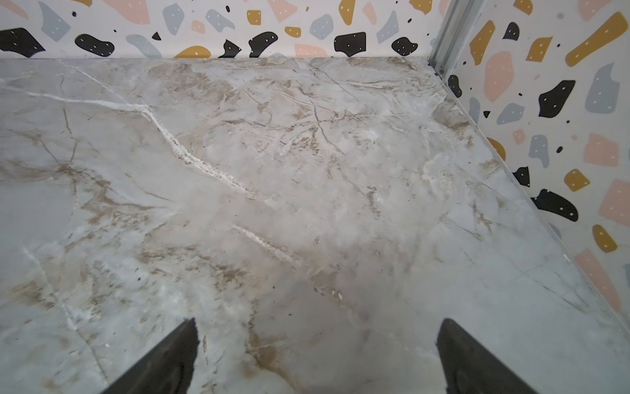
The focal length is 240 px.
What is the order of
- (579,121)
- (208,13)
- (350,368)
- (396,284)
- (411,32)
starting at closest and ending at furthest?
(350,368) → (396,284) → (579,121) → (208,13) → (411,32)

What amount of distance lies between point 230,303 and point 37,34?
18.90 inches

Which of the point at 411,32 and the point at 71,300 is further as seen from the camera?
the point at 411,32

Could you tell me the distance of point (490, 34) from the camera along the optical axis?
1.165 ft

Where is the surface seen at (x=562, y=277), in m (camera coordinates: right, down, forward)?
(0.212, 0.064, 0.205)

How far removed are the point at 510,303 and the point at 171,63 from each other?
0.476 metres

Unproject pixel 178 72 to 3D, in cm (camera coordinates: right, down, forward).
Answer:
(-19.1, -16.4, 34.3)

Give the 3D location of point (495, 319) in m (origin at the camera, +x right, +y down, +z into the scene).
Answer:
(0.137, 0.087, 0.184)

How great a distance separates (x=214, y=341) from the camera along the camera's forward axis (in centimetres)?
16.7

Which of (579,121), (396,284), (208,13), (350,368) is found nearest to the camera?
(350,368)

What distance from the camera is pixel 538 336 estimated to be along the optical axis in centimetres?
17.9

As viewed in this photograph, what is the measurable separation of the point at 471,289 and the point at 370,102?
0.238m

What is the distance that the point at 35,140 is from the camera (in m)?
0.257

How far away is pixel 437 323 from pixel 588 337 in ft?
0.377

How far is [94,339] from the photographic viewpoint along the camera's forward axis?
0.164 metres

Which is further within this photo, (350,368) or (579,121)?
(579,121)

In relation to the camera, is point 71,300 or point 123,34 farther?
point 123,34

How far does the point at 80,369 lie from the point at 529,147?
0.485m

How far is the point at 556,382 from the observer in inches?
6.43

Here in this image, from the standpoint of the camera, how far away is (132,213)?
0.217 meters

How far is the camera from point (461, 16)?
0.380m

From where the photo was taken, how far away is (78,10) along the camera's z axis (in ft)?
1.114

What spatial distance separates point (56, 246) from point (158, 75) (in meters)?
0.238
